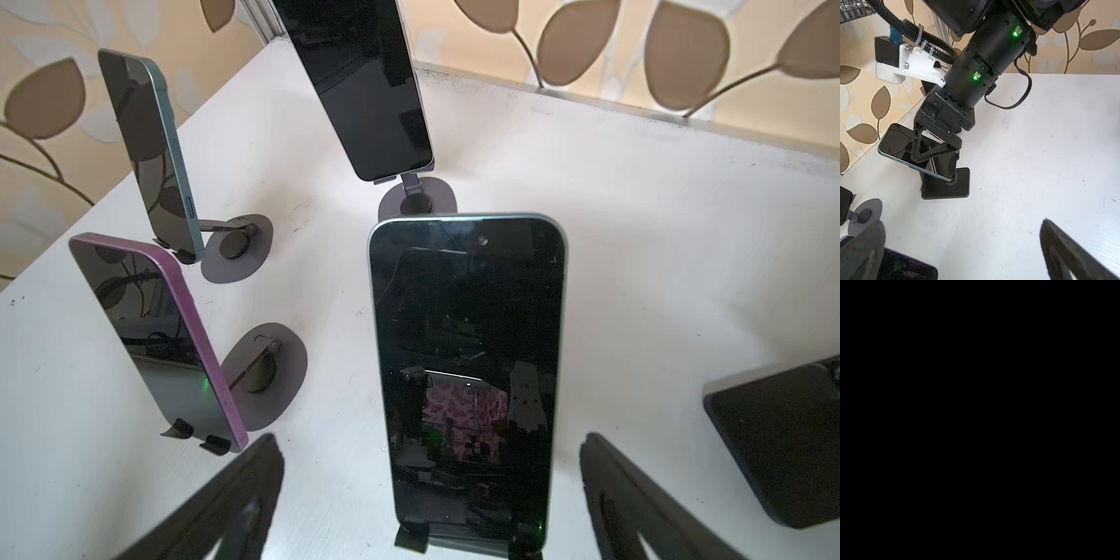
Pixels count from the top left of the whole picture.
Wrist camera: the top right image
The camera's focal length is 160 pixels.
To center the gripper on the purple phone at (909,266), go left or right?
left

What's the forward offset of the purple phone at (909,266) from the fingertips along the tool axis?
6.0 cm

